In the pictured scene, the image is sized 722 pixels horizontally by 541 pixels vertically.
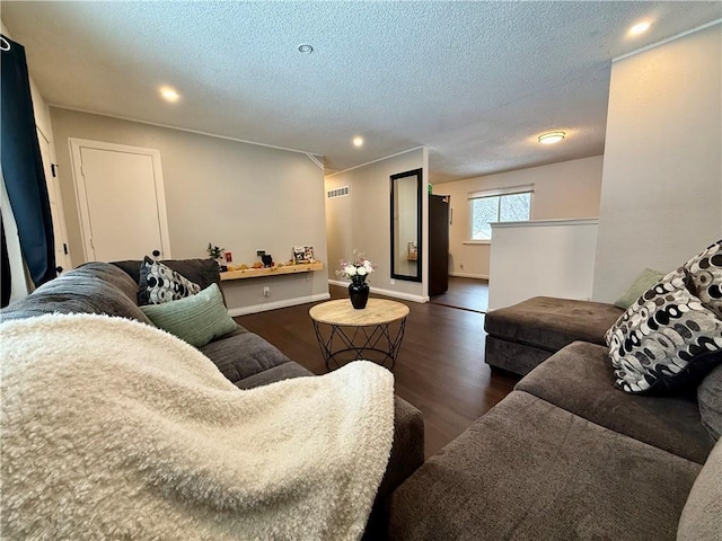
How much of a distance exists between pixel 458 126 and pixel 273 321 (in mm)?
3461

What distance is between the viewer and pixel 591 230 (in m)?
2.96

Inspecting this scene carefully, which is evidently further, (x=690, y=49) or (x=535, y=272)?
(x=535, y=272)

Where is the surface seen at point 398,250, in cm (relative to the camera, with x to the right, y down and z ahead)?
(67, -35, 503)

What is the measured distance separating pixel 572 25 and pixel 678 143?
1144 millimetres

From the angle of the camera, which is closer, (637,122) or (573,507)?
(573,507)

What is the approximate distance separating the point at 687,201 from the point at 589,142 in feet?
9.86

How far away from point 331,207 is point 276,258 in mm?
2256

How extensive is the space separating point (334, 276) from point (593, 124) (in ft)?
16.7

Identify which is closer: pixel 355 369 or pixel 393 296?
pixel 355 369

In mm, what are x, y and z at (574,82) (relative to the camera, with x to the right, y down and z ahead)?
(1957, -1720, 2609)

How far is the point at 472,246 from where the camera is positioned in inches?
276

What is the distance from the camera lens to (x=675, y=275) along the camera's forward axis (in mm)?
1298

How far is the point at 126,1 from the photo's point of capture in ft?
5.29

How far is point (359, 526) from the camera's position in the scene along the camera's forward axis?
1.90ft

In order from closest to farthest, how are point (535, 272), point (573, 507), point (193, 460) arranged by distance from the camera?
1. point (193, 460)
2. point (573, 507)
3. point (535, 272)

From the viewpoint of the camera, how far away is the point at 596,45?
2094 mm

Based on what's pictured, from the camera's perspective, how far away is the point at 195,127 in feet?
11.4

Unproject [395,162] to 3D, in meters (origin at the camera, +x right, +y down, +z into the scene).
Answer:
(0.58, -1.81, 4.79)

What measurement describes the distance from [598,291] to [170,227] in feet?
15.0

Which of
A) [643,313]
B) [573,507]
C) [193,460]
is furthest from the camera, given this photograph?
[643,313]

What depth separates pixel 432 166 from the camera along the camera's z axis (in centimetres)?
561

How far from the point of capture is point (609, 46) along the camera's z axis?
212cm
